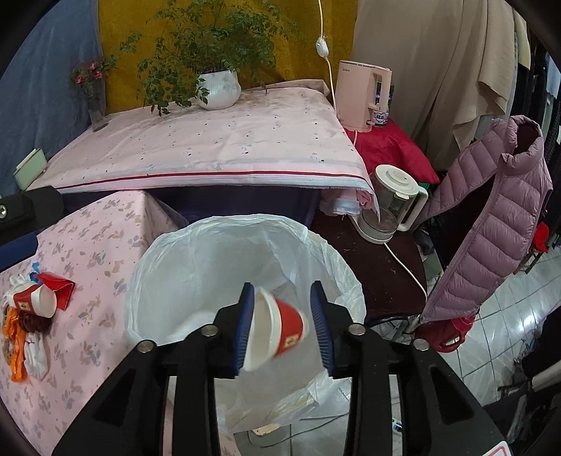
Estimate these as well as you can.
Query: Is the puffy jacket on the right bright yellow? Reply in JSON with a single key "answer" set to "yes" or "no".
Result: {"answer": "no"}
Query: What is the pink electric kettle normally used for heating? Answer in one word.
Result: Water
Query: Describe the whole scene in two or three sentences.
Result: A black gripper is held over a round bin with a white liner, which has a white and red object in it. Behind it are tables with pale patterned covers, a leafy plant in a white pot and a pink kettle. A puffy mauve jacket hangs on the right above a tiled floor.
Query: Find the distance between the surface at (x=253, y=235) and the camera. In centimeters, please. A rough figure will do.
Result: 30cm, roughly.
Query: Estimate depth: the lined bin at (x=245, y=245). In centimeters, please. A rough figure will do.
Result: Close to 31cm.
